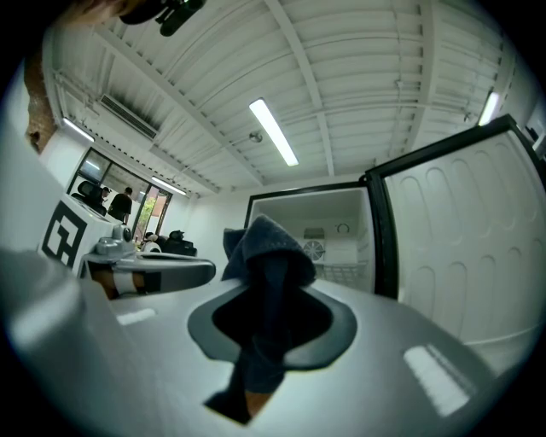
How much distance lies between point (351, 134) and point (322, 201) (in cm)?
207.6

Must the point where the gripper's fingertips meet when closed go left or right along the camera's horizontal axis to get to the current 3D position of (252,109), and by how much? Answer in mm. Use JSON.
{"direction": "left", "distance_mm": 235}

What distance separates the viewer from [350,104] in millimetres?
1264

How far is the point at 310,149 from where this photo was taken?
2.17 metres

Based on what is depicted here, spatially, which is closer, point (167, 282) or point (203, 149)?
point (167, 282)

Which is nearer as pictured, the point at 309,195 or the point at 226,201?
the point at 309,195

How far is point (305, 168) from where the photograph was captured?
267.3 centimetres

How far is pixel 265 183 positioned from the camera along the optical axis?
3332 mm

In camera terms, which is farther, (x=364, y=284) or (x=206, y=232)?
(x=206, y=232)

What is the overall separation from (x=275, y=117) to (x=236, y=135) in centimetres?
102.1

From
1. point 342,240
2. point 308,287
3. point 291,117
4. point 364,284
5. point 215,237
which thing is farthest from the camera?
point 215,237

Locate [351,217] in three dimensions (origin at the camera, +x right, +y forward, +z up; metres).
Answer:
(0.309, 0.463, -0.019)

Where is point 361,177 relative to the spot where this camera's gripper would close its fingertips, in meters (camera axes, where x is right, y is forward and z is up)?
(0.240, 0.193, 0.145)

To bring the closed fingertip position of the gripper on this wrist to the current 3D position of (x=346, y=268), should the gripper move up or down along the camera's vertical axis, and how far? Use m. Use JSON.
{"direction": "down", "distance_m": 0.156}

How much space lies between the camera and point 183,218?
13.488 ft

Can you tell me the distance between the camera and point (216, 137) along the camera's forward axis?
2008mm

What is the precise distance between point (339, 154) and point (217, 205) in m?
3.48

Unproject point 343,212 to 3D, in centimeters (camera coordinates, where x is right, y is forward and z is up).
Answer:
(25.9, 44.5, 0.1)

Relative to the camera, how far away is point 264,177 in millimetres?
3239

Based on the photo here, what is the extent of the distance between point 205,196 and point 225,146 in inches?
106.68

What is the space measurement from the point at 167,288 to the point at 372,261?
35.8 centimetres

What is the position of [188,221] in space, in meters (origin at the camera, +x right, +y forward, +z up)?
(-3.058, 4.101, -0.327)

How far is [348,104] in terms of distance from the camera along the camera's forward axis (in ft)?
4.17

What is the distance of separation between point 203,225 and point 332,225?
4.00 m

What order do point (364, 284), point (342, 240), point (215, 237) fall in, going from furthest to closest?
point (215, 237) > point (342, 240) > point (364, 284)

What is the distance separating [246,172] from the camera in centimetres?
294.3

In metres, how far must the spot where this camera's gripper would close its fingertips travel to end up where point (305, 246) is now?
0.45
